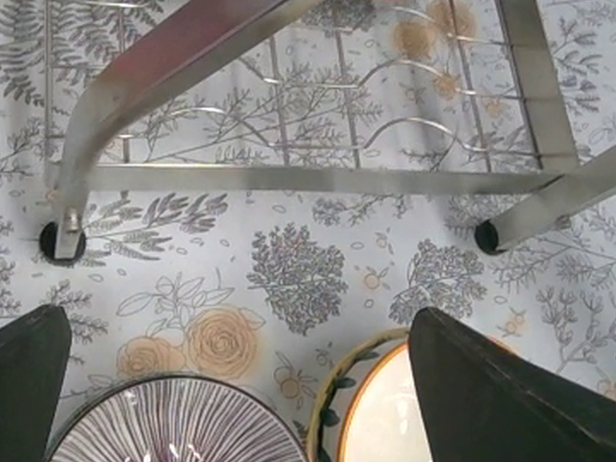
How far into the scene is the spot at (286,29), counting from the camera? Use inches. 16.9 in
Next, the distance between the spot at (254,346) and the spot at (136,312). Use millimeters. 65 mm
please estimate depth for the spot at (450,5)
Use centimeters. 48.8 cm
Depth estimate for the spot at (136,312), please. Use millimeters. 336 mm
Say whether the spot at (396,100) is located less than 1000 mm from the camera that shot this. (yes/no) yes
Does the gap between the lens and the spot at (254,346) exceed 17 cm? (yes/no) yes
